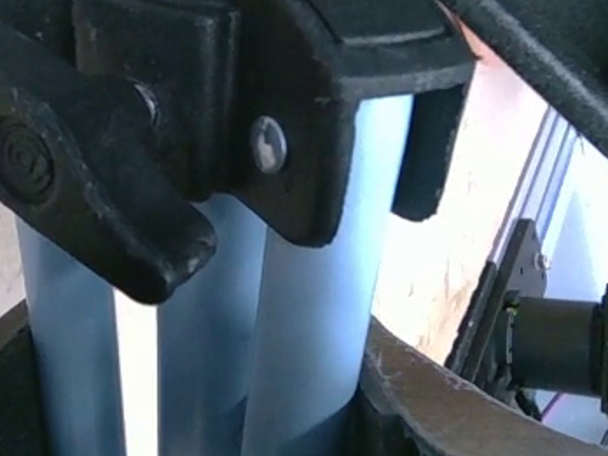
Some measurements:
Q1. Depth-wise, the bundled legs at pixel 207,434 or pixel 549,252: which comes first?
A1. Closer: the bundled legs at pixel 207,434

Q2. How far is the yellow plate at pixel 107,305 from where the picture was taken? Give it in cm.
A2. I can't answer that: there isn't a yellow plate in the photo.

